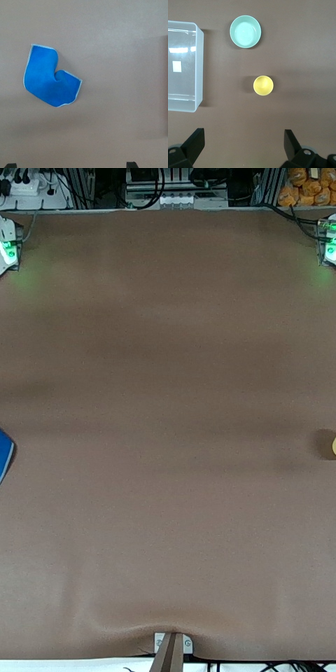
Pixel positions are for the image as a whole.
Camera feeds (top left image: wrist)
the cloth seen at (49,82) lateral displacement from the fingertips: 0.088 m left
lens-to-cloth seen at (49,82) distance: 0.536 m
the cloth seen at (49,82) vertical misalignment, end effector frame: 0.060 m up
